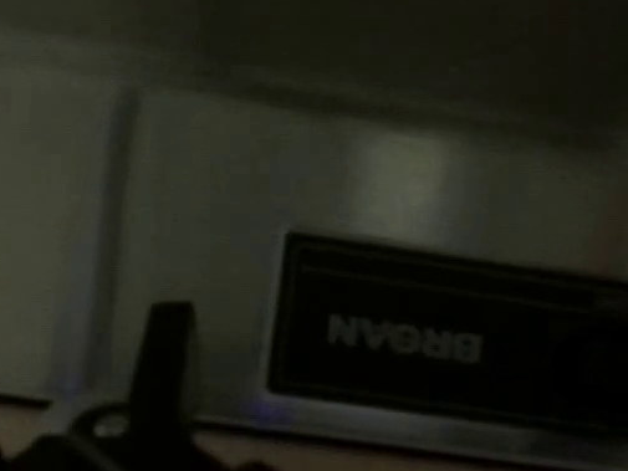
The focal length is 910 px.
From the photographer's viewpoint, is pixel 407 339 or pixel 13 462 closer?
pixel 13 462

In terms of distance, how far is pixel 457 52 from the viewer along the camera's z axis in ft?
0.58

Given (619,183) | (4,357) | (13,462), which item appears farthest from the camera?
(619,183)

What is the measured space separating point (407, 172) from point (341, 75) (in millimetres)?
23

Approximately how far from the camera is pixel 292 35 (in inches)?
6.79

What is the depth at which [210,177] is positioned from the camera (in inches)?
6.66

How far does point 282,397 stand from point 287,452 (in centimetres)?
1.0

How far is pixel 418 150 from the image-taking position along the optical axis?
0.18m

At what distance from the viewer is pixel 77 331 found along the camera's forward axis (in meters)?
0.16

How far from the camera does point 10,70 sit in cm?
16.6

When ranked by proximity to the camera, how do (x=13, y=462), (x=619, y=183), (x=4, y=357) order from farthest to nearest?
(x=619, y=183) → (x=4, y=357) → (x=13, y=462)

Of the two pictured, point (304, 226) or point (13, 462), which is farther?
point (304, 226)

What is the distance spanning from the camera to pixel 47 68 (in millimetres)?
167

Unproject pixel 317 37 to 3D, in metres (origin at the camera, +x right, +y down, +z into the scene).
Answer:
(0.001, -0.037, 0.173)

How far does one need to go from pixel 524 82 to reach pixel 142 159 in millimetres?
75

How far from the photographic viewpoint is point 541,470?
173 millimetres

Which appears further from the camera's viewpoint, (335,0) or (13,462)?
(335,0)

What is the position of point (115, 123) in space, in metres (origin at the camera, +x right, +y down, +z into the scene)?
(-0.037, -0.021, 0.168)

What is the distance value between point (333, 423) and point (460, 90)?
6.8 cm

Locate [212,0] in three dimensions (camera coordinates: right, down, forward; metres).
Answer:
(-0.019, -0.044, 0.169)

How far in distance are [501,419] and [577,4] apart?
80 millimetres

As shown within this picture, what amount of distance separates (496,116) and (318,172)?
0.122ft

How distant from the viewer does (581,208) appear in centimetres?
18.1
